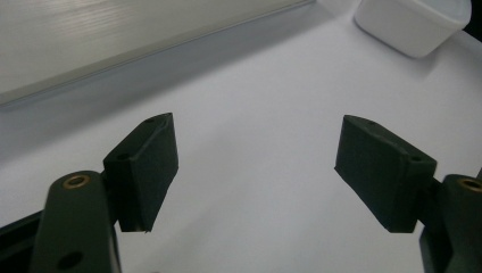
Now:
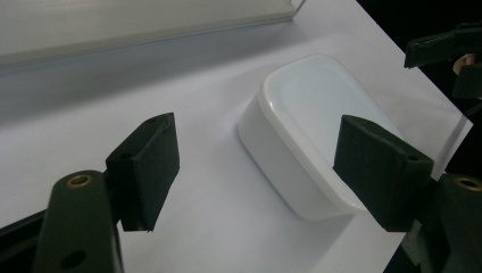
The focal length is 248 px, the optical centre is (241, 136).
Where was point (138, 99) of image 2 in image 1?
[186, 93]
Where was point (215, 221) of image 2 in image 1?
[272, 193]
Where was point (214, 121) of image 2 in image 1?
[256, 104]
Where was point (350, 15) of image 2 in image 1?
out of view
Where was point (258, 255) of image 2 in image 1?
[317, 221]
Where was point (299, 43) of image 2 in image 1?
[325, 23]
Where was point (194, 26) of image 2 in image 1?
[225, 21]
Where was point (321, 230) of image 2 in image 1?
hidden
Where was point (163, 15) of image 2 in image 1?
[196, 15]
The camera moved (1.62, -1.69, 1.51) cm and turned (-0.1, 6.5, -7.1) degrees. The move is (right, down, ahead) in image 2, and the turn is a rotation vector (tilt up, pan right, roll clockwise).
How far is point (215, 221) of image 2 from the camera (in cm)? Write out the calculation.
Same point in image 1: (272, 193)
Lens distortion: small
With the camera's turn undone = (272, 193) rotated by (0.1, -6.5, 7.1) degrees = (237, 194)
Parallax in y = 194 - 221 = -27 px
Pixels from centre = 194 - 136 = 58 px
Depth = (focal length * move down - pixels from centre * move ahead) / parallax = (248 * (-1.69) - 58 * 1.51) / (-27) = (-419.12 - 87.58) / (-27) = -506.7 / (-27) = 18.8 cm
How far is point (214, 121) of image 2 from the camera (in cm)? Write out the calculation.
Same point in image 1: (256, 104)
Lens distortion: small
With the camera's turn undone = (256, 104) rotated by (0.1, -6.5, 7.1) degrees = (232, 104)
Parallax in x = 232 - 214 = 18 px
Pixels from centre = 232 - 241 = -9 px
Depth = (focal length * move right - pixels from centre * move ahead) / parallax = (248 * 1.62 - (-9) * 1.51) / 18 = (401.76 - (-13.59)) / 18 = 415.35 / 18 = 23.1 cm
